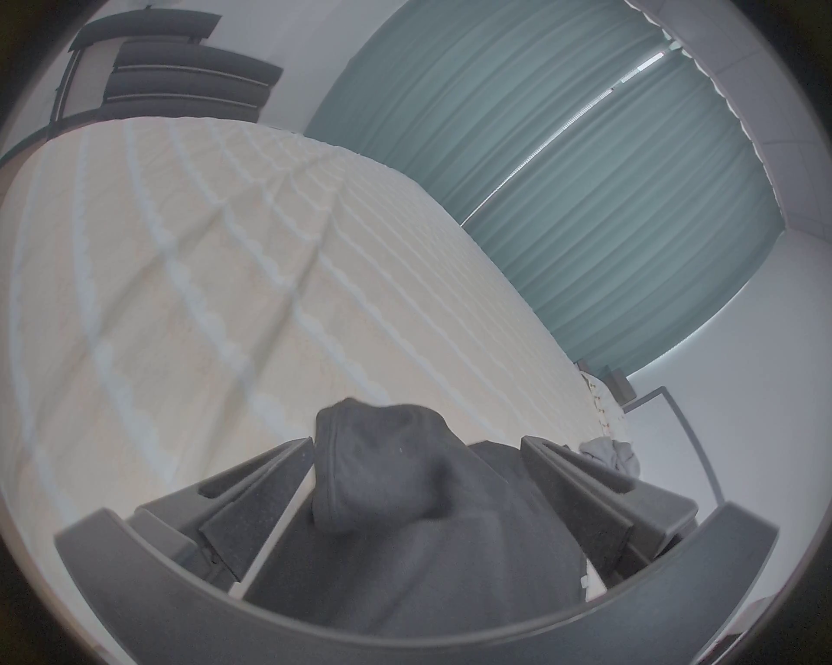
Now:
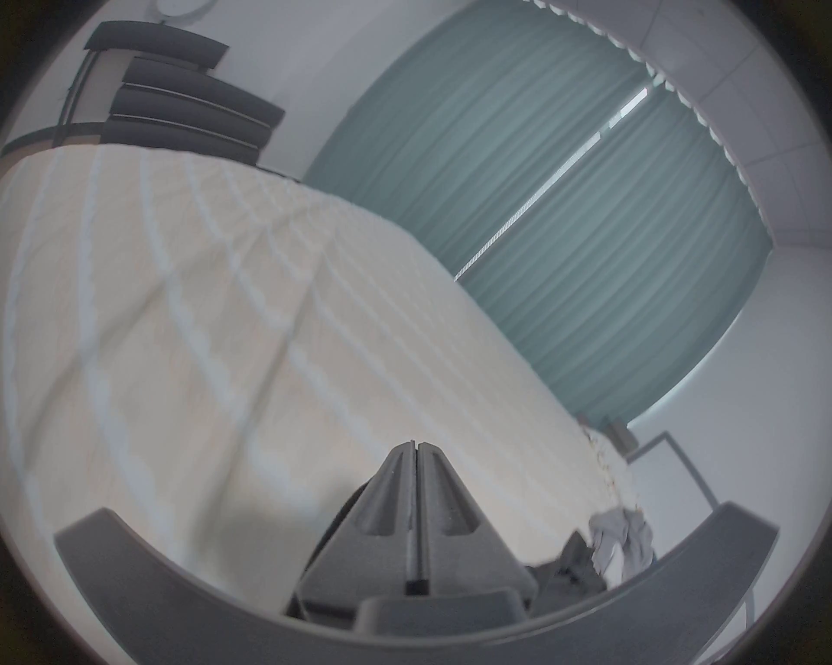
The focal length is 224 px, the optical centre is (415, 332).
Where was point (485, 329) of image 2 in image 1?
[488, 269]
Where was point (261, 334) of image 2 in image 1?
[298, 247]
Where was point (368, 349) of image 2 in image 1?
[378, 265]
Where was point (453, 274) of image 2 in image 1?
[459, 221]
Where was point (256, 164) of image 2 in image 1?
[258, 122]
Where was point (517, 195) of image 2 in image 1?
[524, 141]
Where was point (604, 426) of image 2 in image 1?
[604, 375]
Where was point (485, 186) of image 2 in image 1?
[492, 133]
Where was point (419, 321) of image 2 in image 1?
[422, 252]
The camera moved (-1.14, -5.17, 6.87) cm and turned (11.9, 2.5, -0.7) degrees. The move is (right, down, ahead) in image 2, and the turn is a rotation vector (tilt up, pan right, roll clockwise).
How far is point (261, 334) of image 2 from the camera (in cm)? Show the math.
Same point in image 1: (298, 247)
Lens distortion: too large to triangulate
Estimated depth ≈ 16.6 cm
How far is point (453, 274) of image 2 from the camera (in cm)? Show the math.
Same point in image 1: (459, 221)
Lens distortion: too large to triangulate
Estimated depth ≈ 144.7 cm
